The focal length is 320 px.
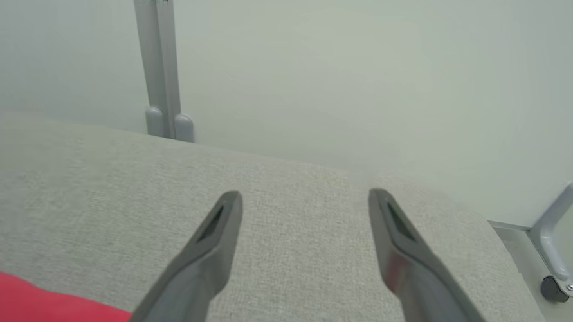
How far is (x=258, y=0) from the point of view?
0.575m

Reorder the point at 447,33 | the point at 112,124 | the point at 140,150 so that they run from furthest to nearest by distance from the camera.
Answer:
the point at 112,124 > the point at 447,33 > the point at 140,150

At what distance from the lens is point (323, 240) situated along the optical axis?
1.008ft

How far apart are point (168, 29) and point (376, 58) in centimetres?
40.4

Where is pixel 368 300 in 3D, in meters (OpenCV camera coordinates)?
(0.069, 0.117, 0.261)

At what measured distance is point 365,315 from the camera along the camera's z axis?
249 mm

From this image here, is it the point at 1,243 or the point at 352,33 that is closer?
the point at 1,243

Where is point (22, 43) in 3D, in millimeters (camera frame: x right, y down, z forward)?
(-568, -253, 681)

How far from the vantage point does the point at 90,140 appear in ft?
1.278

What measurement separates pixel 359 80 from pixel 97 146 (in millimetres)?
477

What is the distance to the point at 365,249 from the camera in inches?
12.12

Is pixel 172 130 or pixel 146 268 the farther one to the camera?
pixel 172 130

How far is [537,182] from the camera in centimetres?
73.7

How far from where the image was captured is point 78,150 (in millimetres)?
366

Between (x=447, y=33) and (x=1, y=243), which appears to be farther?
(x=447, y=33)

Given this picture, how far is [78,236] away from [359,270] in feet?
0.804

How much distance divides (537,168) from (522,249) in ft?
0.851

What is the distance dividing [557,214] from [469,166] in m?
0.288

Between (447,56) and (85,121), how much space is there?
2.690 feet

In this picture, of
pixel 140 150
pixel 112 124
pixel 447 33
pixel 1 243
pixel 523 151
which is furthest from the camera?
pixel 112 124

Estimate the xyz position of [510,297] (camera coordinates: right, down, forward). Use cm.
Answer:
(21.8, 13.4, 29.6)

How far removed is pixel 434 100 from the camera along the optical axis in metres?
0.649

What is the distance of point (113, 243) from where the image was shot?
264 millimetres
